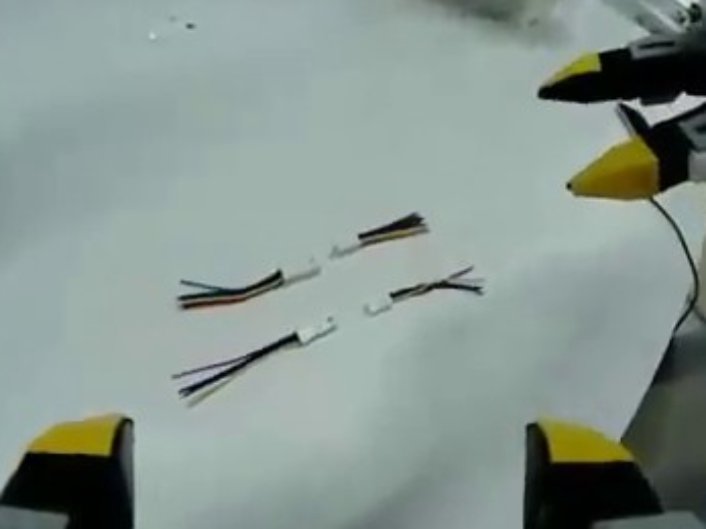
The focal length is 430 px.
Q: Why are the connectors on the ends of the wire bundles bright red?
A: The connectors are not red; they are white.
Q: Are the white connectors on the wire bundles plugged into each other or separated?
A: They are separated, with gaps between the facing connectors.
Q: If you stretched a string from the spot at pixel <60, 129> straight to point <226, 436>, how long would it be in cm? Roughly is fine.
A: 29 cm
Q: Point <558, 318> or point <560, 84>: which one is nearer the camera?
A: point <560, 84>
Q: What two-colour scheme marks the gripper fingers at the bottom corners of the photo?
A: Yellow tips with black below
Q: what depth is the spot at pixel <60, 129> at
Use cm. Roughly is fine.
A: 29 cm
